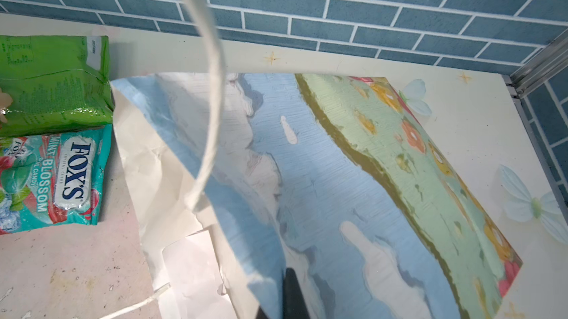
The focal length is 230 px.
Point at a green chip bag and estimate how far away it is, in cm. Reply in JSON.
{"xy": [31, 84], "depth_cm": 29.5}
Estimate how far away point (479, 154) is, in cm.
37.5
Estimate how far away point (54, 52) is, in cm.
31.3
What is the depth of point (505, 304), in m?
0.281
